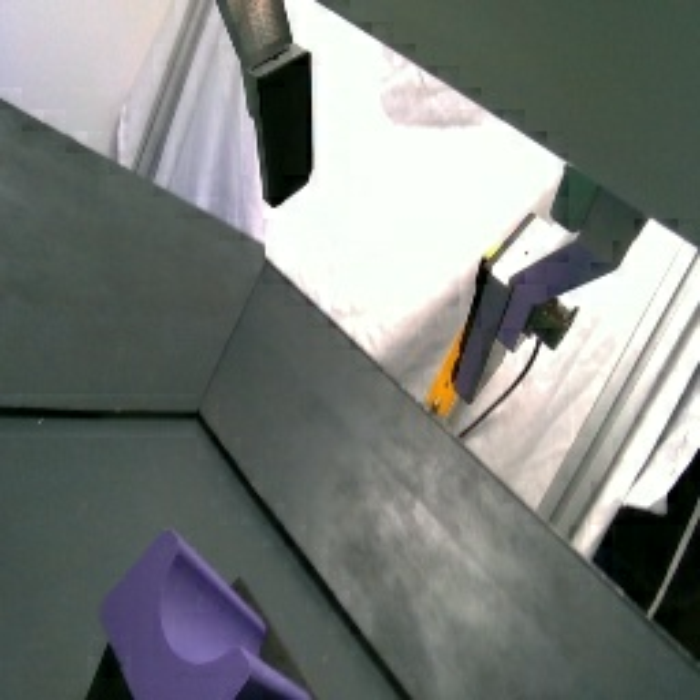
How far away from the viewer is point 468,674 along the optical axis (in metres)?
0.384

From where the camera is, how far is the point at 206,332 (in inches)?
21.37

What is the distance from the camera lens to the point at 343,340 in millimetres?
577

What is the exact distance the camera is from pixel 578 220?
0.117 meters

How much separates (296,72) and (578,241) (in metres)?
0.126

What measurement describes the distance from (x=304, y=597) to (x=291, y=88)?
0.341 m

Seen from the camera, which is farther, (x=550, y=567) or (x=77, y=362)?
(x=550, y=567)

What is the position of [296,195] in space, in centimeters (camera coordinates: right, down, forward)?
(-8.0, -21.0, 76.0)

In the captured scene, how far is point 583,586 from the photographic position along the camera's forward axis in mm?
423

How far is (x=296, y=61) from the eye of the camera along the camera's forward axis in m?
0.180

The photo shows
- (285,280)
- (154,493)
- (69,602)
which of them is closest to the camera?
(69,602)

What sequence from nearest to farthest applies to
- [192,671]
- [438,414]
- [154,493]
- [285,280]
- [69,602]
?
[192,671] < [69,602] < [154,493] < [438,414] < [285,280]

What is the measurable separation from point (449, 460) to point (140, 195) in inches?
16.48

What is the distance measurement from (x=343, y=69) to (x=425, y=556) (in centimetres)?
64.1

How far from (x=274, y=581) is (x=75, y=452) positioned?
0.644 feet

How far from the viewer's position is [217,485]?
0.454 m

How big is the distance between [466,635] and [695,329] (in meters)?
0.369

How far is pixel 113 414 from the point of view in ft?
1.421

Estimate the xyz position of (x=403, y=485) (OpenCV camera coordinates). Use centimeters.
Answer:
(6.8, 11.0, 47.4)

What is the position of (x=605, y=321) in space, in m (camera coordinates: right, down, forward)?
(0.332, -0.030, 0.534)

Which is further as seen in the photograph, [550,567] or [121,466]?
[550,567]

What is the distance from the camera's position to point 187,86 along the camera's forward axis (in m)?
0.905

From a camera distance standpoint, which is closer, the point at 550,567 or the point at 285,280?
the point at 550,567
